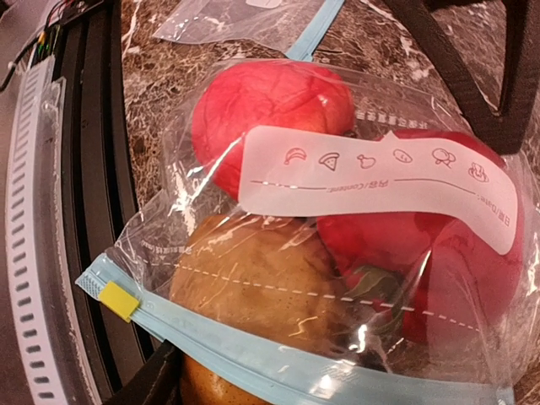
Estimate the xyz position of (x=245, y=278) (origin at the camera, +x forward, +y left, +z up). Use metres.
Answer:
(0.082, 0.005, -0.022)

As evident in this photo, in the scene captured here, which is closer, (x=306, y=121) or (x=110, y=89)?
(x=306, y=121)

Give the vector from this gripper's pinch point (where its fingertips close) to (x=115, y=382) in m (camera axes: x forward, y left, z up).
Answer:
(0.034, 0.083, -0.049)

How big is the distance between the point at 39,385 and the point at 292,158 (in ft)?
0.695

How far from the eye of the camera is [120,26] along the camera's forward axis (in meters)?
0.214

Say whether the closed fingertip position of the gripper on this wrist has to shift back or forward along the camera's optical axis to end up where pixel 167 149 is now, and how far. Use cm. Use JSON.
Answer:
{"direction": "forward", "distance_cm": 6.8}

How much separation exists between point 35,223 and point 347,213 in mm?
200

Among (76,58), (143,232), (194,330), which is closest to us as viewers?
(194,330)

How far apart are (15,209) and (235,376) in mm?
214

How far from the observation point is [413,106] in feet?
0.491

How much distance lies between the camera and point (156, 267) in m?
0.136

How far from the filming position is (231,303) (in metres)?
0.079

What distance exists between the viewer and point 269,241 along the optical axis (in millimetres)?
86

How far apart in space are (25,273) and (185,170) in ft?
0.459

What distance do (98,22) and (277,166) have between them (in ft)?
0.916

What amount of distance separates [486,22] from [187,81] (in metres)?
0.263

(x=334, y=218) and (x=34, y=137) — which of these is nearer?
(x=334, y=218)

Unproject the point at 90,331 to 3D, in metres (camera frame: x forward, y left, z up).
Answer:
(0.136, 0.099, -0.074)

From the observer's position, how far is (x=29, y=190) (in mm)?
170

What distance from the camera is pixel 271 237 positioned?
0.086 metres

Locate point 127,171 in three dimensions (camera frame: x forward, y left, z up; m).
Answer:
(0.163, 0.082, 0.019)

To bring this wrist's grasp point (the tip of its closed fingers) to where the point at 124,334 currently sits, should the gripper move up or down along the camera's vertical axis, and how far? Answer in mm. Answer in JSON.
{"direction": "down", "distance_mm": 19}

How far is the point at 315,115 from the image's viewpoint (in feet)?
0.302

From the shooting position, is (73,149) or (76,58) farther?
(76,58)

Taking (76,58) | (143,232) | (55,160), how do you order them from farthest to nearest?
(76,58), (55,160), (143,232)

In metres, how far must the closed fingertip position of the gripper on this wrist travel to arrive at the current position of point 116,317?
0.092

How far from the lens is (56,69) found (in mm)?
212
